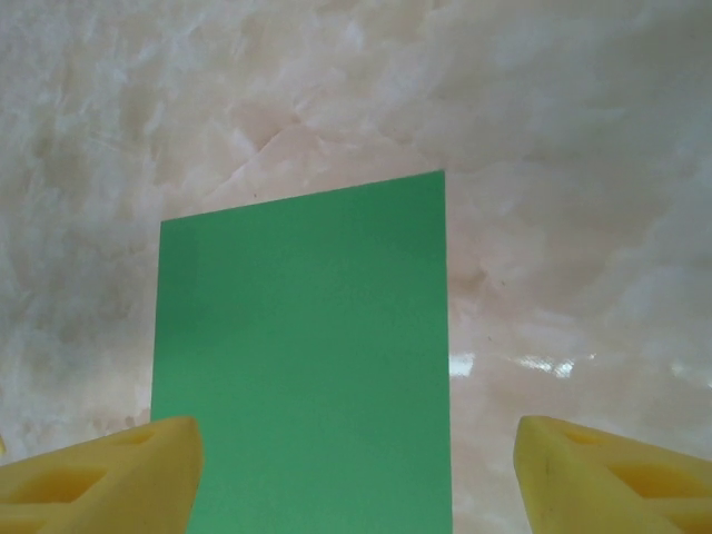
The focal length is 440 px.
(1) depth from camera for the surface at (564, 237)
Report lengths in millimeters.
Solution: Looks like 161 millimeters.
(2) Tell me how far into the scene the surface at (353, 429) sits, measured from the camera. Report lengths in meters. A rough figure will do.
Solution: Looks like 0.19 meters.
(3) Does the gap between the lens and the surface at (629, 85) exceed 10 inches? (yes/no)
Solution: no
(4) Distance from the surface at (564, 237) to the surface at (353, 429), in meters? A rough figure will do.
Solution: Somewhere around 0.12 meters.
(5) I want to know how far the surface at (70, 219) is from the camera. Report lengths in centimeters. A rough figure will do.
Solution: That's 33 centimeters.
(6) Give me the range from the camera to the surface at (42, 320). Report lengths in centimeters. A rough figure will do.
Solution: 34 centimeters, roughly.
